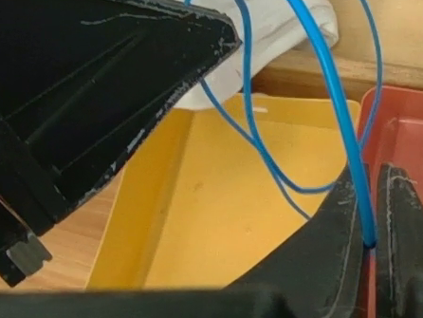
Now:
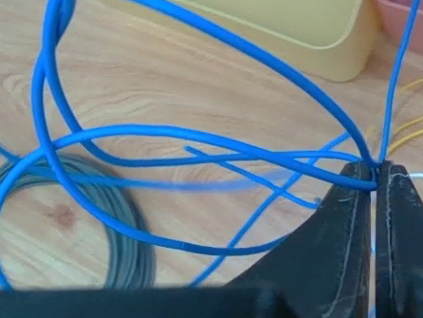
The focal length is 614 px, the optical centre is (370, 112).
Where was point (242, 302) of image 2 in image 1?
on the gripper
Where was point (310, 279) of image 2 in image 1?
on the gripper
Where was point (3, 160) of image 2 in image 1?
out of view
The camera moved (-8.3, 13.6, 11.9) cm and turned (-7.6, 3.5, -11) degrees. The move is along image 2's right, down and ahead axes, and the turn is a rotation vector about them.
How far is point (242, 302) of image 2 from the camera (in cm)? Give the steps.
Same point in image 1: it moves with the camera, so can't triangulate
Depth ≈ 3.4 cm
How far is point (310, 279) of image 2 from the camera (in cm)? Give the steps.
Same point in image 1: it moves with the camera, so can't triangulate
Depth ≈ 7.9 cm
